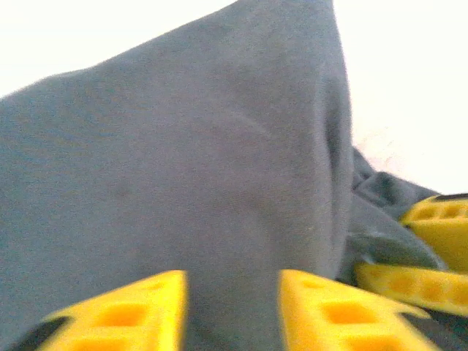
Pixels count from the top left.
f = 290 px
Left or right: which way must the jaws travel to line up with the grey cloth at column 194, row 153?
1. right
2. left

2

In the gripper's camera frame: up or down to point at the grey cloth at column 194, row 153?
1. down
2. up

2

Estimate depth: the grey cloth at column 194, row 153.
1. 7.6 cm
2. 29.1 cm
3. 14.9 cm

3

